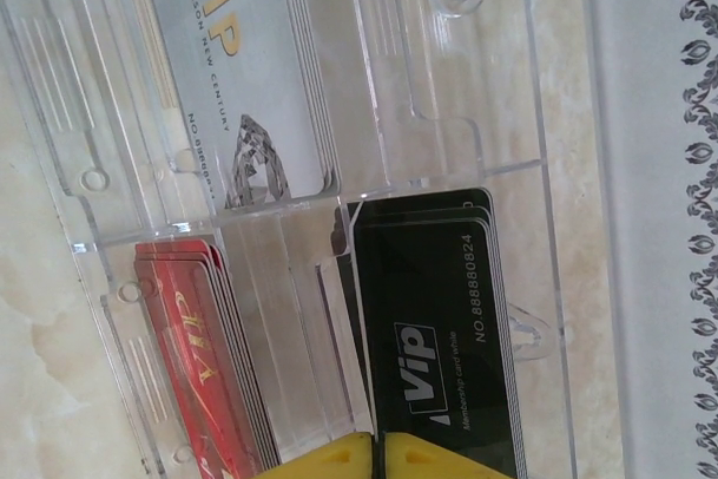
1. From the camera's view, the space between the red cards at <195, 348> and the black cards at <436, 325> lies on which side of the black cards at <436, 325>, right or left?
left
2. Spin the picture a full turn in its own plane. Which side of the red cards at <195, 348> is the black cards at <436, 325> on then, right or left?
right
